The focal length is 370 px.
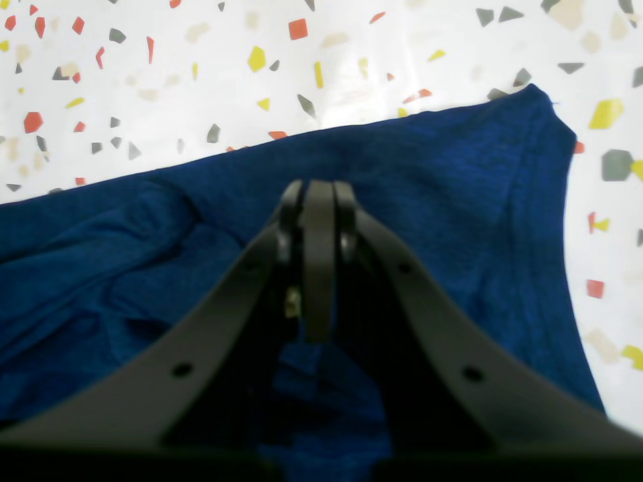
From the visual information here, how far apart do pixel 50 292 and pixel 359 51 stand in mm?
200

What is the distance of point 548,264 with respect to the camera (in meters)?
0.164

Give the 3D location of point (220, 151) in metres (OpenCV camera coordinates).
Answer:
(-0.054, -0.047, 0.196)

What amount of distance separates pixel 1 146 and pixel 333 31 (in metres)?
0.211

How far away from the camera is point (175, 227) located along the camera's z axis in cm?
18.8

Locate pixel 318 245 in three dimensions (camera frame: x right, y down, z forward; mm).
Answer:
(-1, 1, 90)

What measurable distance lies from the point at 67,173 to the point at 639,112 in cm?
29.2

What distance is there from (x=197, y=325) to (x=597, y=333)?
0.583 feet

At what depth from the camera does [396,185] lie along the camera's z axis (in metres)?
0.158

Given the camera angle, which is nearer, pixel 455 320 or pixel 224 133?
pixel 455 320

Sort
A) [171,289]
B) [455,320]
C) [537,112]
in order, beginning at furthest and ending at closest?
[171,289], [537,112], [455,320]

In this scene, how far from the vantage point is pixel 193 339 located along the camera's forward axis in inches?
2.56

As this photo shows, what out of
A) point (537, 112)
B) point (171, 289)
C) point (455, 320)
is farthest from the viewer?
point (171, 289)

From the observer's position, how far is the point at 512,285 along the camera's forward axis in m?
0.167

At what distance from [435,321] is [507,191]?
113 mm

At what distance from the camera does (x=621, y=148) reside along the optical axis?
6.16 inches

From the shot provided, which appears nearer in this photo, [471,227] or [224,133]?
[471,227]

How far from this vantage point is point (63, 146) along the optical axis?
0.706 ft

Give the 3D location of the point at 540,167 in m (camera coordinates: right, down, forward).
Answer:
(0.097, -0.033, 0.161)

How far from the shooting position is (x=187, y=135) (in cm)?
19.9

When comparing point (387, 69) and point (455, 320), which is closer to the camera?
point (455, 320)

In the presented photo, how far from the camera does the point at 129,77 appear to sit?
0.668ft

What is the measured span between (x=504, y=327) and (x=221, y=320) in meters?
0.146
